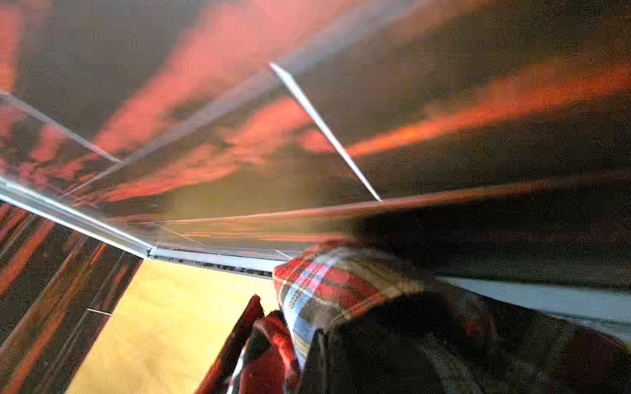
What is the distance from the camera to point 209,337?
17.04 inches

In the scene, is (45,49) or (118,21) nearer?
(118,21)

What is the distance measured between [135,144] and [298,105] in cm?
15.9

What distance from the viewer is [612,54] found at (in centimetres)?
7.3

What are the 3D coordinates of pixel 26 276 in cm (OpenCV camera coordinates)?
(-74.3, 19.1, 65.6)

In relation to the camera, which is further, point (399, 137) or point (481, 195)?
point (481, 195)

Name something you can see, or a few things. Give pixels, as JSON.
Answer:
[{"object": "cloth", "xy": [330, 289]}]

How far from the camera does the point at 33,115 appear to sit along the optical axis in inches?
8.24

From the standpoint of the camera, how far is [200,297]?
1.664ft

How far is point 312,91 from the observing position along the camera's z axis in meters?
0.11

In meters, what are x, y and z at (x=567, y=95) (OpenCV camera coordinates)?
(0.090, -0.034, 0.087)

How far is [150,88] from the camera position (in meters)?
0.14

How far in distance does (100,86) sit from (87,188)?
32.1cm

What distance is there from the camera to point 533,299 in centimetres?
23.3

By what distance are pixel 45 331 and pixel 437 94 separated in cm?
102.4

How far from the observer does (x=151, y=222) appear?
1.520ft

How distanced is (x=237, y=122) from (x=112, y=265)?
90.3 centimetres

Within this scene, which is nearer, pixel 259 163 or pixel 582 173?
pixel 582 173
